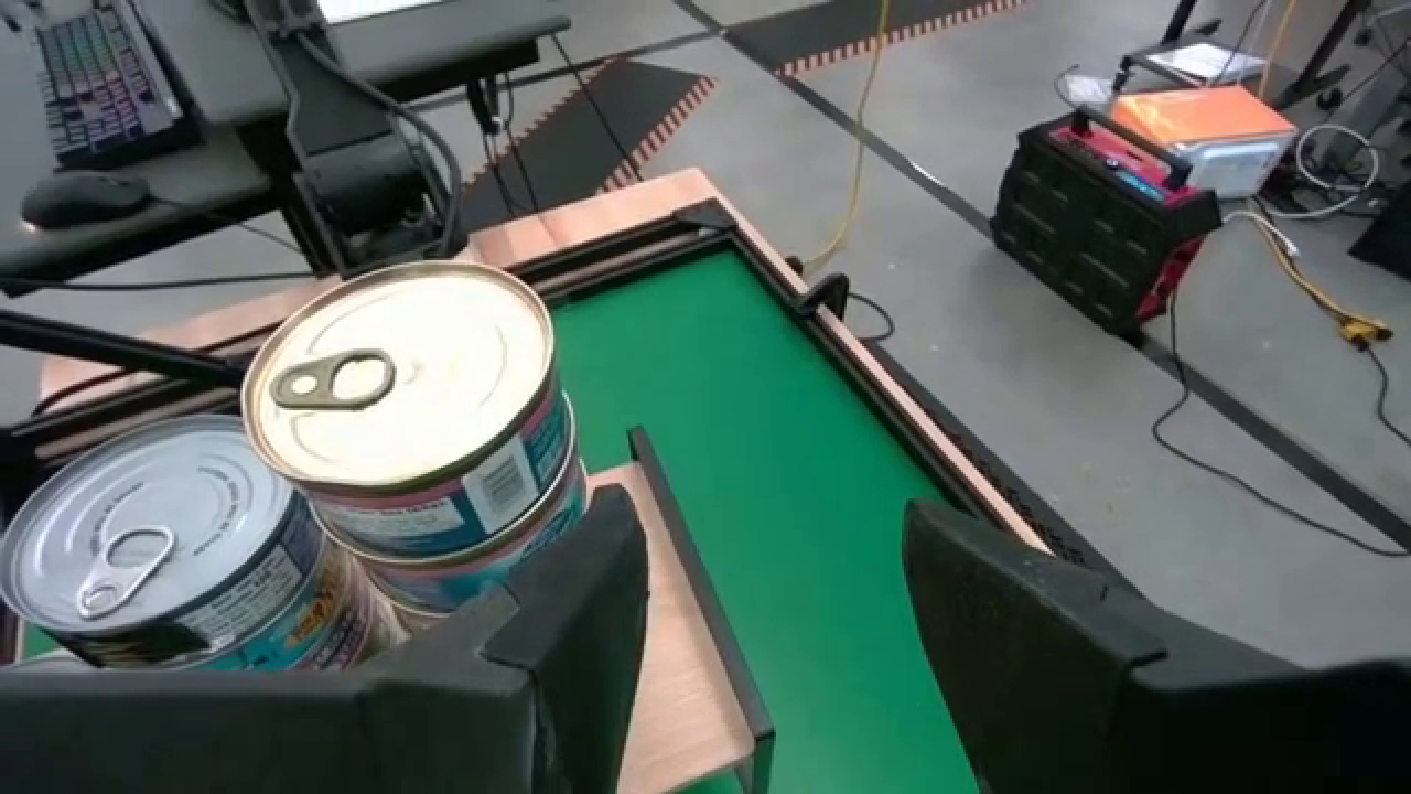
To tow the silver lid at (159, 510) farther from the dark strip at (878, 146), which way should the robot drag it, right or left? -> left
If you stood facing the lens, would the silver lid be on your right compared to the dark strip? -> yes
If the picture loses rows of pixels from its top, does the dark strip outlast the silver lid? -> no
Suppose we store range-from-camera for the silver lid and the dark strip. Which gets the maximum of the two ranges, the dark strip or the silver lid? -> the dark strip
Cropping slivers off the image's lower edge, which object is lost sooner, the dark strip or the silver lid? -> the silver lid
